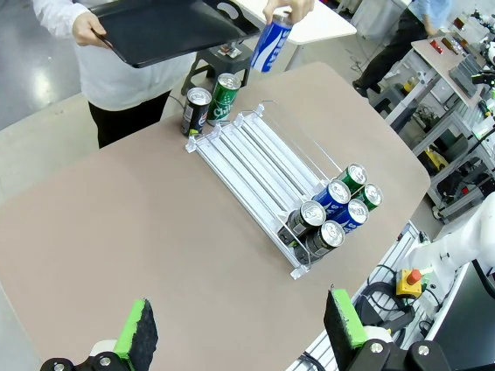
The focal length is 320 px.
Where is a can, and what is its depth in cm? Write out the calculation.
Position in the image: (199, 98)
Edge pixels: (183, 109), (207, 114)
Span in the image = sqrt((207 - 183)^2 + (114 - 109)^2) = 25 px
True span: about 5.1 cm
Depth = focal length * true span / span in the image = 320 * 5.1 / 25 = 65.3 cm
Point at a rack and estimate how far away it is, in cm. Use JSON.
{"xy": [252, 150], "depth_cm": 74.5}
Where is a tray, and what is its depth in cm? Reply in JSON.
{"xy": [150, 32], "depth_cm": 60.9}
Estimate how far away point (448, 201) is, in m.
2.008
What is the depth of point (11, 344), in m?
1.137
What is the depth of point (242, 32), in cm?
70.7
